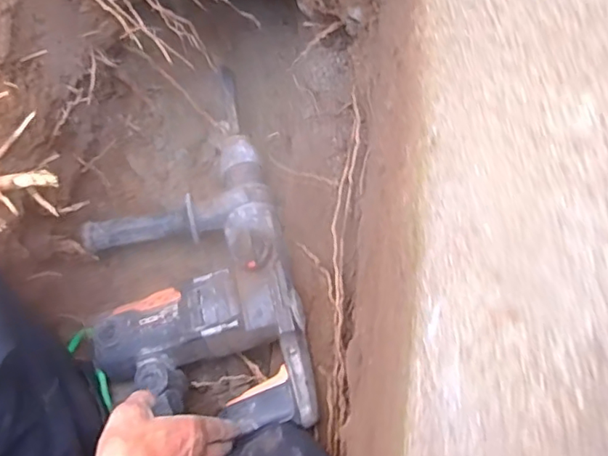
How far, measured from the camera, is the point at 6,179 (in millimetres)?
517

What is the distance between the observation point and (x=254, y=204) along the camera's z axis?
660 mm

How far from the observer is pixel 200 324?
59.8cm

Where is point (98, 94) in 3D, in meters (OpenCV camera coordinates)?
(-0.275, -0.178, 0.739)

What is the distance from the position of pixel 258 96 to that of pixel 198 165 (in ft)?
0.498

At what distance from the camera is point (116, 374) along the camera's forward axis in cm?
60.6

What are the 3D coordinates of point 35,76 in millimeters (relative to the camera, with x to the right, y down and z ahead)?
(-274, -154, 563)

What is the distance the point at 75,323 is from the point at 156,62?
14.89 inches

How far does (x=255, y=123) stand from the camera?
83.5cm

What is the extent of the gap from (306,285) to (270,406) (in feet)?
0.479

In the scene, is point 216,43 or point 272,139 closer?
point 272,139

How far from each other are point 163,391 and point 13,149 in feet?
0.955

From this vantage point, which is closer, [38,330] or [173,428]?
[173,428]

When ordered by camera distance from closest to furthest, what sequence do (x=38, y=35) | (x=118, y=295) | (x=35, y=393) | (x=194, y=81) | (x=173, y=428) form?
(x=173, y=428), (x=35, y=393), (x=38, y=35), (x=118, y=295), (x=194, y=81)

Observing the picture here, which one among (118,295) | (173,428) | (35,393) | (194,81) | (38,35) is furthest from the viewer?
(194,81)

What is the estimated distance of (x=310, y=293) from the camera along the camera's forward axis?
2.103 ft

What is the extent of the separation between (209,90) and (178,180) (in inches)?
6.21

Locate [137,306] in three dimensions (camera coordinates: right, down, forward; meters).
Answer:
(-0.190, 0.089, 0.633)

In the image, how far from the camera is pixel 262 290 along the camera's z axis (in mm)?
619

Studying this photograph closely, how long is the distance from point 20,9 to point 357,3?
0.338 m

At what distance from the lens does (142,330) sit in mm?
609

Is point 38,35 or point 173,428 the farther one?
point 38,35

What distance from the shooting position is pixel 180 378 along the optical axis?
62.0cm
